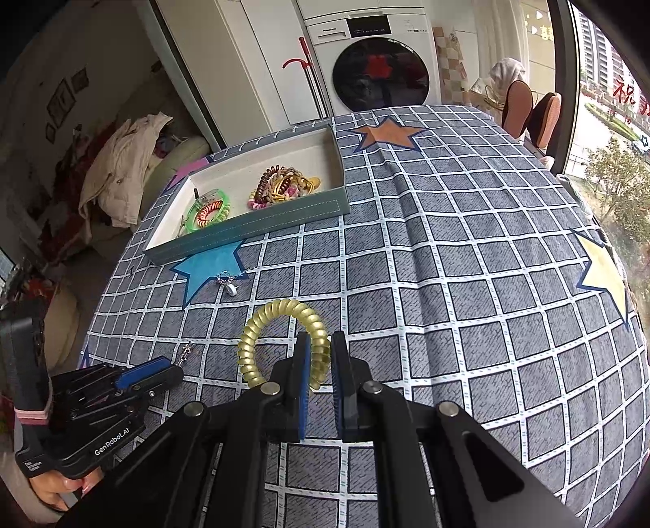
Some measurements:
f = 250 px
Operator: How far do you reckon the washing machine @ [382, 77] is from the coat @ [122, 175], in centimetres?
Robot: Roughly 135.8 centimetres.
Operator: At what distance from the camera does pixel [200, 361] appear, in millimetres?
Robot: It's about 206 millimetres away.
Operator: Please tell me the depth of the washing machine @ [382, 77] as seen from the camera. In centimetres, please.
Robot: That's 92.0 centimetres.
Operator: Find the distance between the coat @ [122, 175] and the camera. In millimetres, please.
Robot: 848 millimetres from the camera.
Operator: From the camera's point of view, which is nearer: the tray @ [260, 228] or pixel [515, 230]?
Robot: That would be pixel [515, 230].
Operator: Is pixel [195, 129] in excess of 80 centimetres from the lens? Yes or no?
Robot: yes
